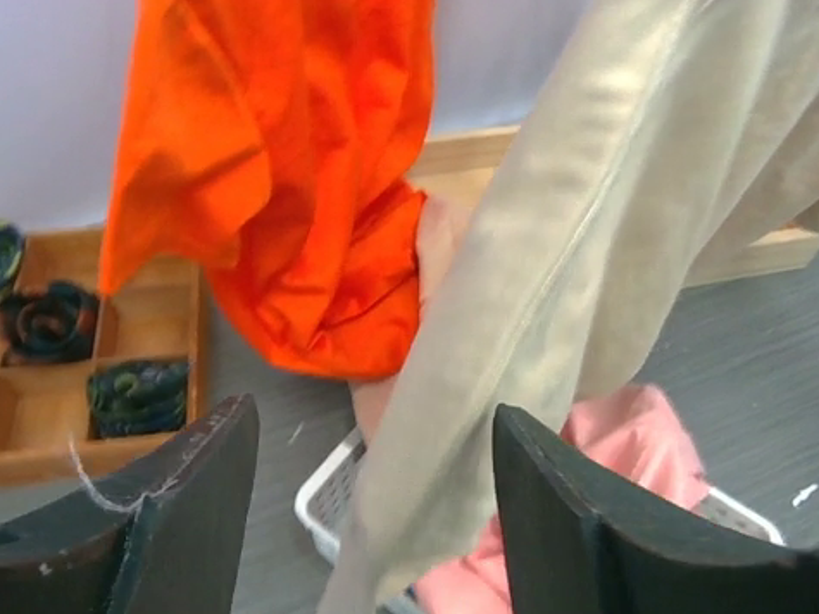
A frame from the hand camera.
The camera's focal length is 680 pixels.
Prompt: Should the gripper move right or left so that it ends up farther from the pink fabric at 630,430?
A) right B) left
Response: B

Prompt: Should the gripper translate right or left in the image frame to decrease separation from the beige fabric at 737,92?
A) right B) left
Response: A

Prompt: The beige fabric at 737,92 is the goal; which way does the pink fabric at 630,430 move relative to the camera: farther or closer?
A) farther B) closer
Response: B

